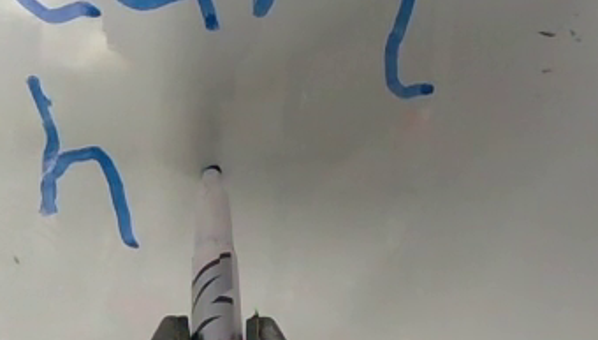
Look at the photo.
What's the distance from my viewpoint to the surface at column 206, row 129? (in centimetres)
18
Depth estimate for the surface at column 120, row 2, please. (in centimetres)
16
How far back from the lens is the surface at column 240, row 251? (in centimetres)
20
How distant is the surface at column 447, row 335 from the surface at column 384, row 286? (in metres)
0.03
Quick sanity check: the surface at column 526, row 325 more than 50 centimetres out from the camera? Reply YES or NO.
NO
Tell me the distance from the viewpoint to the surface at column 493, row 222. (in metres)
0.21
